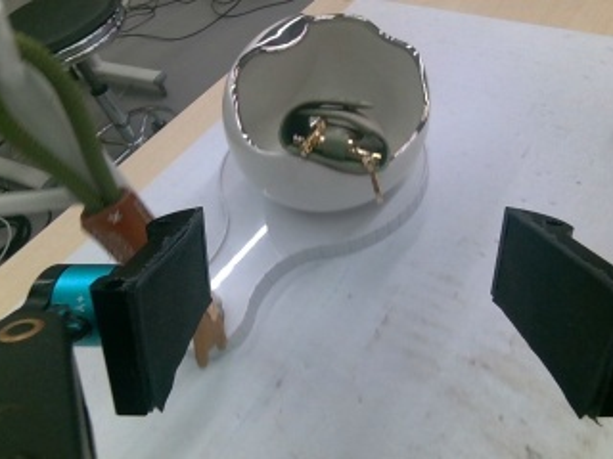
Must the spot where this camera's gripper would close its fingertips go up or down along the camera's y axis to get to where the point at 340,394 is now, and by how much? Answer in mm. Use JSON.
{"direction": "down", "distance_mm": 87}

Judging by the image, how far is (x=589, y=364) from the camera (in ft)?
0.24

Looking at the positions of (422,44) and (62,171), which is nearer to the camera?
(62,171)

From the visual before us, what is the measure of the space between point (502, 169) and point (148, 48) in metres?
1.89

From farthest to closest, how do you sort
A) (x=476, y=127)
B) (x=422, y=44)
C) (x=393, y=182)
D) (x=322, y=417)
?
(x=422, y=44) → (x=476, y=127) → (x=393, y=182) → (x=322, y=417)

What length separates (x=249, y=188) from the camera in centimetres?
32.9

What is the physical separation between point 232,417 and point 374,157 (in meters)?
0.17

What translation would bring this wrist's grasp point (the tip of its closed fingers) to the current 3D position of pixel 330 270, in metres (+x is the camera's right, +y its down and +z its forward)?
(0.005, 0.021, 0.172)

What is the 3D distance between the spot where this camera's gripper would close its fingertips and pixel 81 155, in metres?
0.10

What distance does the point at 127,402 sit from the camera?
0.07 m

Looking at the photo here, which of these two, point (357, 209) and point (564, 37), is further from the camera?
point (564, 37)

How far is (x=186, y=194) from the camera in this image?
358mm

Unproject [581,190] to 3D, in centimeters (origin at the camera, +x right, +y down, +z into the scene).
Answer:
(19.5, -2.8, 28.9)

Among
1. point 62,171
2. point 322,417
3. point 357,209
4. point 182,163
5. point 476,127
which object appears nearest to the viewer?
point 62,171

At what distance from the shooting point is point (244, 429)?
235 mm

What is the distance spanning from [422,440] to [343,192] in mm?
143

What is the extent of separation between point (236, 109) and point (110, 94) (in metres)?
1.07

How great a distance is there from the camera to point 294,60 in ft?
0.94

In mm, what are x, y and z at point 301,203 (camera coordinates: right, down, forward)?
(-3, -16, 266)

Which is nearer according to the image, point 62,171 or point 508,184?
point 62,171

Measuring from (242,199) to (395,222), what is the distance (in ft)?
0.39

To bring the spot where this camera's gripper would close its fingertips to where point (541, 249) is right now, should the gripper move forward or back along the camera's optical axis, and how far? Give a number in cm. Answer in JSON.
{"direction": "back", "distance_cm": 2.7}

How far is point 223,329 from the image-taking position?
251 millimetres

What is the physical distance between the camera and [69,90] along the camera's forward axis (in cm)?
13.6

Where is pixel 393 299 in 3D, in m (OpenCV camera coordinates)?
(0.056, 0.045, 0.265)

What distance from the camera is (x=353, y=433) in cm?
22.3

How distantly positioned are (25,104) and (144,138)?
125.7 centimetres
